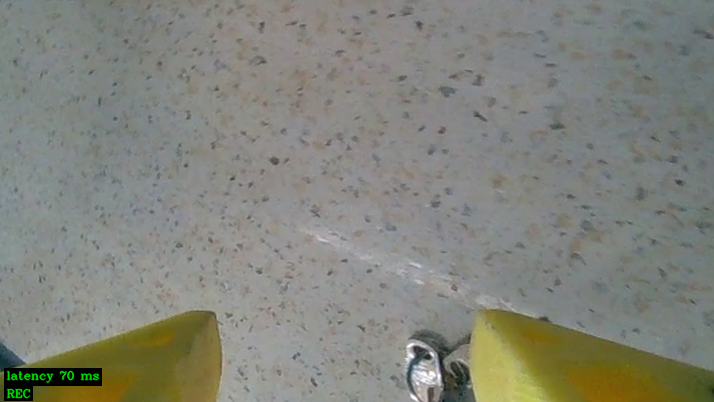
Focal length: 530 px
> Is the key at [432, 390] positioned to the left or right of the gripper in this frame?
Right
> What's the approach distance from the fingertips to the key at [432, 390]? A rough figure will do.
2 inches
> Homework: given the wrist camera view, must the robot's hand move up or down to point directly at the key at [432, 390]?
Down
